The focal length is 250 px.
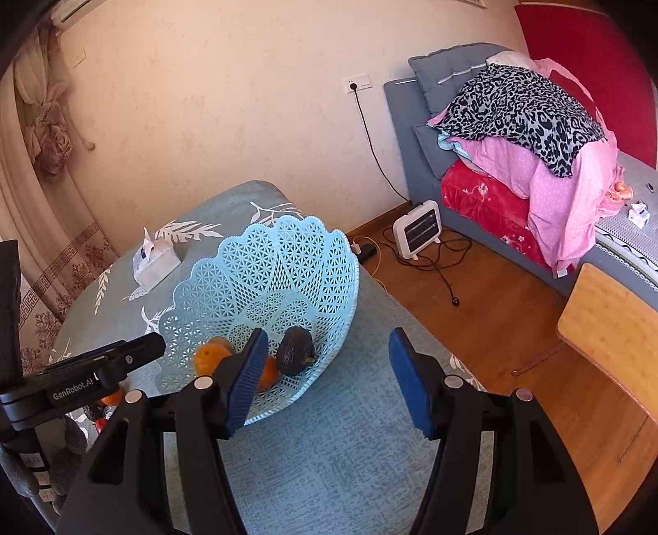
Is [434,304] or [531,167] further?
[434,304]

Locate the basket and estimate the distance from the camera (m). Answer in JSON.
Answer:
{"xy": [263, 255], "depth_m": 0.283}

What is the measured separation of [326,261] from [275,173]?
1093mm

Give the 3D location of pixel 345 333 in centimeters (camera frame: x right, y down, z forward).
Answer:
(1.1, 3.7, 14.5)

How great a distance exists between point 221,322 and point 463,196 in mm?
1248

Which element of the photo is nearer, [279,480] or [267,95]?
[279,480]

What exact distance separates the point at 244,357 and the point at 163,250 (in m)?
0.408

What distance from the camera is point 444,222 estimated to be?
4.504 feet

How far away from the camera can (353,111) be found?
3.876 ft

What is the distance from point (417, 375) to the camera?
3.11 inches

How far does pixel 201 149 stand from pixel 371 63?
3.385 ft

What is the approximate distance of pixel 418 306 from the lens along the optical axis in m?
1.078

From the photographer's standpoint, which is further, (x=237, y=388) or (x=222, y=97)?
(x=222, y=97)

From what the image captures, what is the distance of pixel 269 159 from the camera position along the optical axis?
44.89 inches

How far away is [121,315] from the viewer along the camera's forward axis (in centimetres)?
36.5

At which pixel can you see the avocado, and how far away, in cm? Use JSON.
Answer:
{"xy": [294, 350], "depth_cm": 17.2}

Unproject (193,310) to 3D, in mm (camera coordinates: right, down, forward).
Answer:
(-151, 46, 258)

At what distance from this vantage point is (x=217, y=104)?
0.904 meters

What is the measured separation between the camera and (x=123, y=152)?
801 millimetres

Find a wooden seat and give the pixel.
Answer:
(613, 329)

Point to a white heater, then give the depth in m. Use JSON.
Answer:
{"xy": [418, 229], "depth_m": 1.248}
